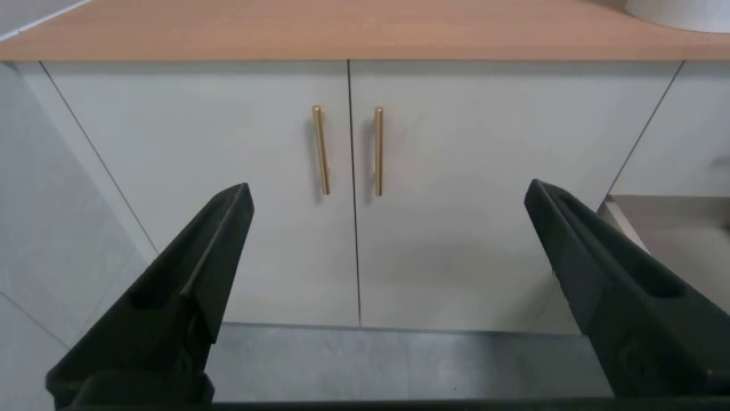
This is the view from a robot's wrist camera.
From the viewpoint of this photo, the point at (21, 115) is 19.8 inches away.
Along the optical axis, the point at (525, 164) is offset behind the point at (463, 38) by 4.4 inches.
The scene depth at the point at (660, 57) is 16.8 inches.
The camera sees the point at (554, 23) at a depth of 19.8 inches.
The segment joining the point at (391, 387) and the point at (414, 38) has a length of 30.6 inches.
Ranking the point at (391, 387) and the point at (414, 38) by depth, the farther comes out as the point at (391, 387).
The estimated distance from the point at (554, 23) to the point at (660, 57) is 5.4 inches.
